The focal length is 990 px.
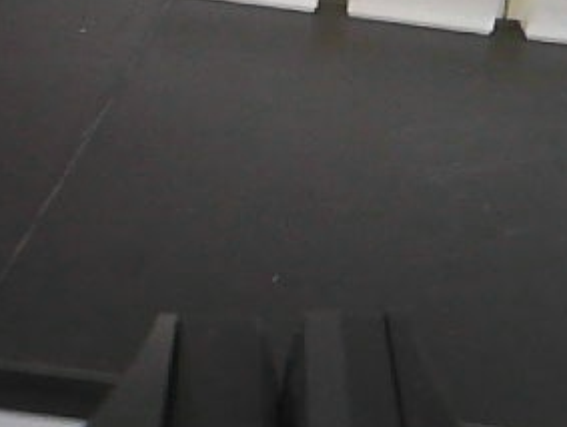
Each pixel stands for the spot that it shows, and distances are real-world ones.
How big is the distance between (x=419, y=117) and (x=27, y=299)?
33.5 cm

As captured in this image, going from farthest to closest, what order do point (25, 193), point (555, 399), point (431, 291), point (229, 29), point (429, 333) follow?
point (229, 29)
point (25, 193)
point (431, 291)
point (429, 333)
point (555, 399)

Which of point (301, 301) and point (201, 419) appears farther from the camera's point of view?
point (301, 301)

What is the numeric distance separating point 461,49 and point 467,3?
5.5cm

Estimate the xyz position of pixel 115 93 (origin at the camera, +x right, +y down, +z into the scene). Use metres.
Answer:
(-0.114, -0.081, 0.666)

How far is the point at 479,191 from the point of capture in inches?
23.48

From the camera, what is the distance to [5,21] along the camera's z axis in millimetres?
764

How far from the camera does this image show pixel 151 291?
46.7 cm

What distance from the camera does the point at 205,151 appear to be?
0.60 metres

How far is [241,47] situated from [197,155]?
204mm

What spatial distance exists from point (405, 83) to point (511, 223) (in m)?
0.21

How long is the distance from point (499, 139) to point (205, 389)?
23.13 inches

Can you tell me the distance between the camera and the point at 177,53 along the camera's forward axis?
2.452 ft

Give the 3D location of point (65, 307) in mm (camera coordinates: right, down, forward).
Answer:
(-97, 42, 448)

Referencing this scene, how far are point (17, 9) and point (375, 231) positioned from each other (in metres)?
0.41

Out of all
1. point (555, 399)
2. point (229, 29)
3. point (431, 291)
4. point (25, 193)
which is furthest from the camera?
point (229, 29)

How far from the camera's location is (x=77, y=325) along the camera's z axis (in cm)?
43.9

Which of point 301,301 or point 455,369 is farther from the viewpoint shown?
point 301,301

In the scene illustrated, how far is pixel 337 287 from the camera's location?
0.49 m

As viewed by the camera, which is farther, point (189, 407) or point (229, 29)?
point (229, 29)

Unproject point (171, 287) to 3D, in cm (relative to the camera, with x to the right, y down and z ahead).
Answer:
(-5.3, 3.5, 47.2)

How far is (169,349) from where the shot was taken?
0.368 feet

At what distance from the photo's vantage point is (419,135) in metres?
0.66
